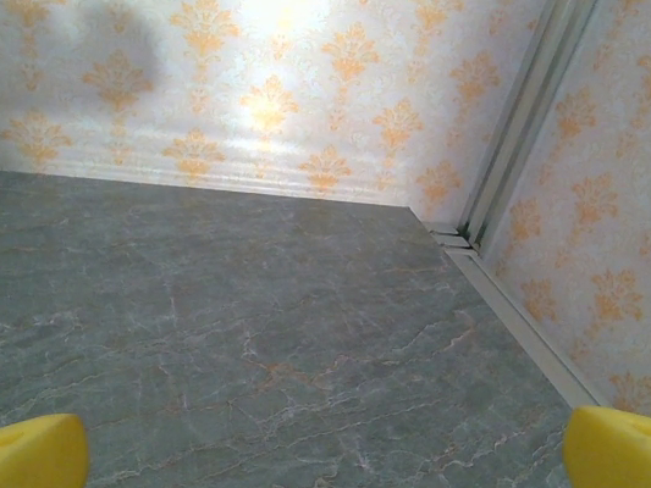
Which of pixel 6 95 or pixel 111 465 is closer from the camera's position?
pixel 111 465

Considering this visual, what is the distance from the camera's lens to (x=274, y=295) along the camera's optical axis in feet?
1.22

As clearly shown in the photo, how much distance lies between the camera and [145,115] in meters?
0.46

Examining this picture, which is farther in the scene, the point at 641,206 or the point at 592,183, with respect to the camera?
the point at 592,183

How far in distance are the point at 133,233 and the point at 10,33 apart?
0.20m

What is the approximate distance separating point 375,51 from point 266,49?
0.357 feet

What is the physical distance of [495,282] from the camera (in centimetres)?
50.9

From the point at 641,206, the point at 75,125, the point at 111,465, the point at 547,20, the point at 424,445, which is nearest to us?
the point at 111,465

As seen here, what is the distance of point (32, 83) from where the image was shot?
0.42 metres

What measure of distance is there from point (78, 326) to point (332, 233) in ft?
0.83

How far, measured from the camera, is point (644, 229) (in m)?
0.41

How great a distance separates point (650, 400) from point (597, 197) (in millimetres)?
185

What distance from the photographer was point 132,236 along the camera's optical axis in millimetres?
398

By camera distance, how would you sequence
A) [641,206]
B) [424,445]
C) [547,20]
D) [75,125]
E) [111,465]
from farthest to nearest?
1. [547,20]
2. [75,125]
3. [641,206]
4. [424,445]
5. [111,465]

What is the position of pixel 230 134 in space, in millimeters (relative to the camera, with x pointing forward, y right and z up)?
(487, -97, 111)

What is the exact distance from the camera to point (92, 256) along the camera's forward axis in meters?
0.36

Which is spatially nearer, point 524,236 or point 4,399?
point 4,399

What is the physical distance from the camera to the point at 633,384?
1.319 ft

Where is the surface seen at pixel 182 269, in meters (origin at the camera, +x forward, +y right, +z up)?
(0.374, -0.112, -0.020)

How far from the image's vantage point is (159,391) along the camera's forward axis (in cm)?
27.0

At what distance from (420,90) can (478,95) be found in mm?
69

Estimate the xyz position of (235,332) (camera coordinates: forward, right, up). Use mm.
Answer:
(325, -62, -61)

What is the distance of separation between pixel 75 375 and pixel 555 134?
0.49 meters
